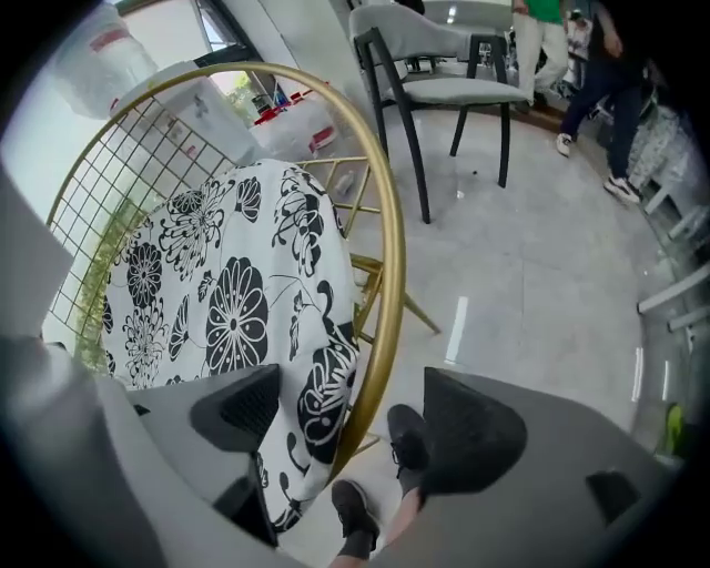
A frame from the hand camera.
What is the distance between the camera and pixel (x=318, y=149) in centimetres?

Looking through the camera, pixel (x=318, y=149) is about 82.1cm away.

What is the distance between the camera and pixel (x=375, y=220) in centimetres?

Looking through the camera, pixel (x=375, y=220) is about 67.3cm away.

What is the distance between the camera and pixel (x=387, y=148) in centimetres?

Looking through the camera, pixel (x=387, y=148) is about 56.5cm away.

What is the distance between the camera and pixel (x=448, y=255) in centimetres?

Looking through the camera, pixel (x=448, y=255) is about 51.3cm away.

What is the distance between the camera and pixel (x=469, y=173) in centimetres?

Looking through the camera, pixel (x=469, y=173) is about 61.4cm away.

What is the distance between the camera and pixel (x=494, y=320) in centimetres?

Looking through the camera, pixel (x=494, y=320) is about 40.0cm away.

